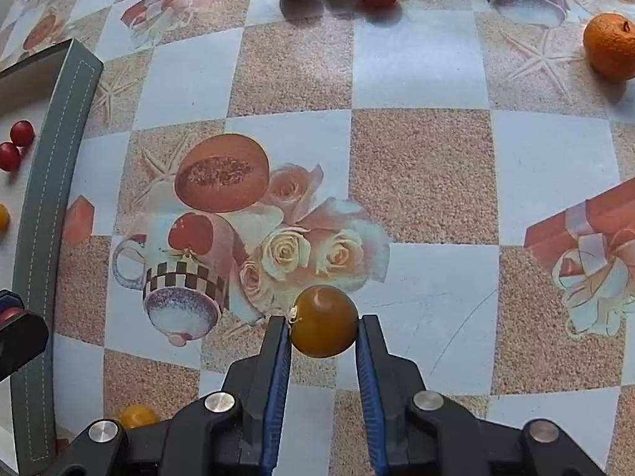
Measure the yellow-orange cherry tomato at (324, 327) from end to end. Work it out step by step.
Physical size ≈ 2.2 cm
Endpoints: (322, 285), (326, 358)
Size in the image = √((326 − 322)² + (358 − 285)²) = 73 px
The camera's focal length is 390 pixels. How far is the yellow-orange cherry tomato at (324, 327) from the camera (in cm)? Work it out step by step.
Distance from the camera = focal length × physical size / size in the image = 390 × 2.2 / 73 = 11.8 cm
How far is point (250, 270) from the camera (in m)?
0.173
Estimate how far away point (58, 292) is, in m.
0.200
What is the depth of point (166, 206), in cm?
19.1
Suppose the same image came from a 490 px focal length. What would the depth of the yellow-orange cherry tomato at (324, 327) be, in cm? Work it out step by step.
Distance from the camera = focal length × physical size / size in the image = 490 × 2.2 / 73 = 14.8 cm
